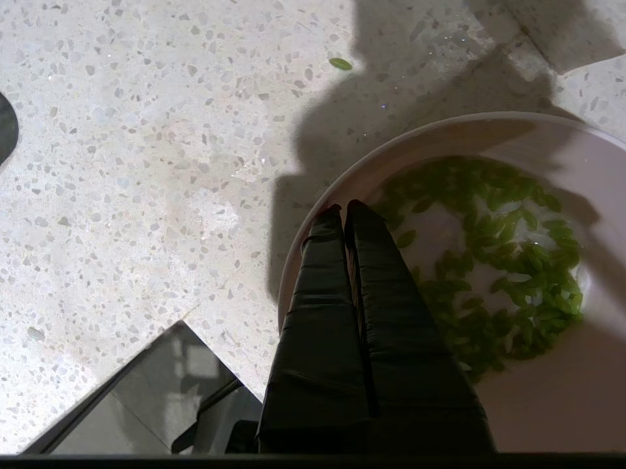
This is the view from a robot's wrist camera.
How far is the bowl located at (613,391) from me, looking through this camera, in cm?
13.3 centimeters

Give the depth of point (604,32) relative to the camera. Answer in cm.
11.2 centimeters

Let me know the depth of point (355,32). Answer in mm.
146 millimeters

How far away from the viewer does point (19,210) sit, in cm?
18.1 centimeters

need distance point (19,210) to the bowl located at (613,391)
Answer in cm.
23.3 centimeters

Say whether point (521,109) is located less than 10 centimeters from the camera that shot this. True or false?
false

